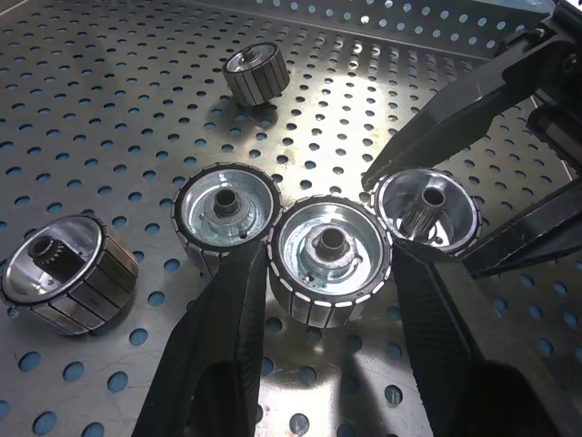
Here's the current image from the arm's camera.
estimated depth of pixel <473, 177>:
19.5cm
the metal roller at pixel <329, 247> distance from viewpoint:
10.5cm
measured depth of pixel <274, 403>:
11.2cm
